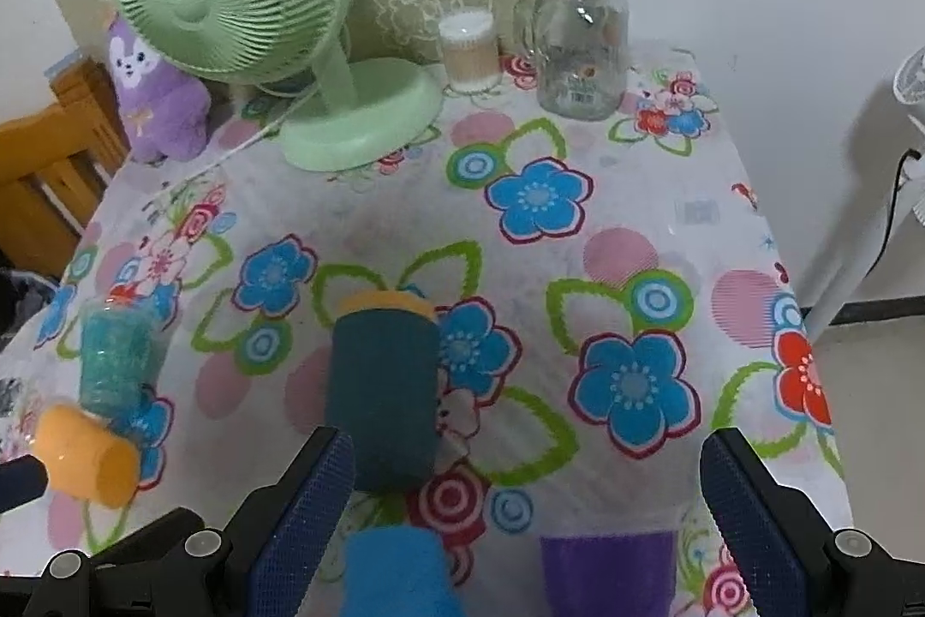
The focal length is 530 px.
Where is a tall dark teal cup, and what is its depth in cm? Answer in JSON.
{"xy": [383, 395], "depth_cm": 27.7}
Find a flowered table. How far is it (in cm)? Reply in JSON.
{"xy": [668, 224], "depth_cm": 39.0}
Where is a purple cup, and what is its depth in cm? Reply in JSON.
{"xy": [608, 601], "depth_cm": 20.0}
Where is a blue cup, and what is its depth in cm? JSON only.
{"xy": [402, 609], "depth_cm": 20.1}
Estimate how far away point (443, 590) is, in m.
0.219
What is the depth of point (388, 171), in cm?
45.1
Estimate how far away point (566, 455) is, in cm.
29.7
